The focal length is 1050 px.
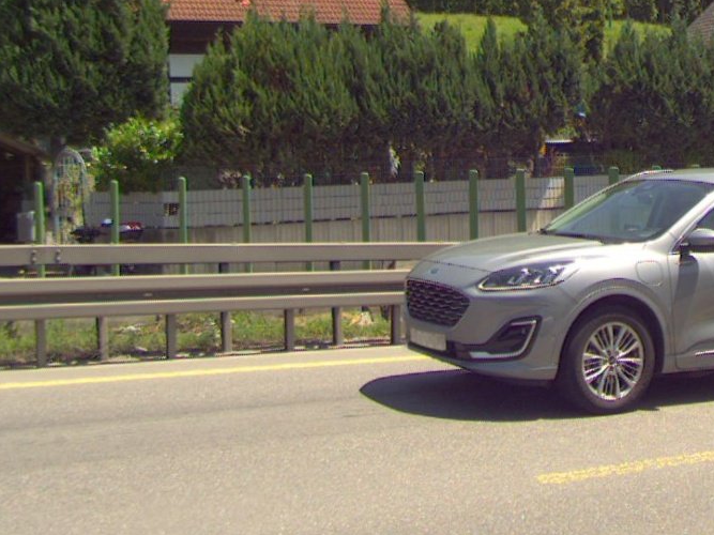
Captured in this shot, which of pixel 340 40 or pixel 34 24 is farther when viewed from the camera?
pixel 34 24

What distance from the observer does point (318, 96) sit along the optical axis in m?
18.9

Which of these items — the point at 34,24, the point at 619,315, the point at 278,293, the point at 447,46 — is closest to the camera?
the point at 619,315

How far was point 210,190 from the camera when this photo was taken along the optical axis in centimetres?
1933

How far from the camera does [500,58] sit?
20.6 meters

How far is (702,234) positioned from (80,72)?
1717 cm

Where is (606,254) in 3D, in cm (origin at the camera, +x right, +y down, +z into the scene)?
(176, -8, 730)

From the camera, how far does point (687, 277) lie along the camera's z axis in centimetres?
703

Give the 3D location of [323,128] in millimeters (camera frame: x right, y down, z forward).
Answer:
(-561, -2422, 19344)

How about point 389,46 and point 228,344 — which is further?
point 389,46

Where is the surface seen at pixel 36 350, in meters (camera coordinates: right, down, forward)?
(-2.45, 0.60, 8.92)

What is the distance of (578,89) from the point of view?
21.5 meters

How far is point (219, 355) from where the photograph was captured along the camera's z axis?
352 inches

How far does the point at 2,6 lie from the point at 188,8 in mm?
9089

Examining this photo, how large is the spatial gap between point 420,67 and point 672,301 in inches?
519

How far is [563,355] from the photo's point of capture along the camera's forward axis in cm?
864

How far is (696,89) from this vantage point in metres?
21.7

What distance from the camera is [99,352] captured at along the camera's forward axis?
9.11 metres

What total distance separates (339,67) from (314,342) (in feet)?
35.0

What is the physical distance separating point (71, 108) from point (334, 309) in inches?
559

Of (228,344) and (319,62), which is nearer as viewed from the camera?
(228,344)

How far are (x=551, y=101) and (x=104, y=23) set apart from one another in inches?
366

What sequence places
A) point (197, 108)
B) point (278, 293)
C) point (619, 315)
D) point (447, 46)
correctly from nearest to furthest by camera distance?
point (619, 315)
point (278, 293)
point (197, 108)
point (447, 46)
